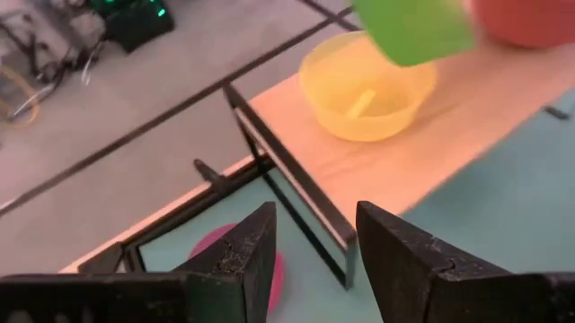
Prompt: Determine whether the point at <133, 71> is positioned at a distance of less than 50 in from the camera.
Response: Nope

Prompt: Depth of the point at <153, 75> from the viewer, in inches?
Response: 81.4 in

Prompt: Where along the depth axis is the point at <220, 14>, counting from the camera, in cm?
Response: 236.1 cm

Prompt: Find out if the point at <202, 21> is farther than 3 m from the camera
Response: Nope

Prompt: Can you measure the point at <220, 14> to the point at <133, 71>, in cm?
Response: 82.8 cm

